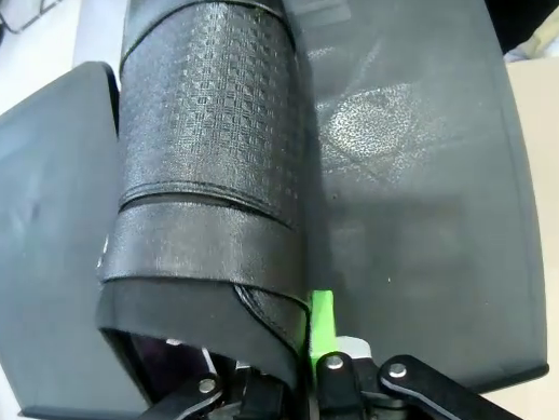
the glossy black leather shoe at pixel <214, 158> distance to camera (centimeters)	11
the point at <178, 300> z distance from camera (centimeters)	9
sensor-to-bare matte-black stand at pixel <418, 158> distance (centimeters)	19
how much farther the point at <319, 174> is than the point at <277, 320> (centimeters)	10
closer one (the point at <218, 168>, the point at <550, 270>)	point at <218, 168>
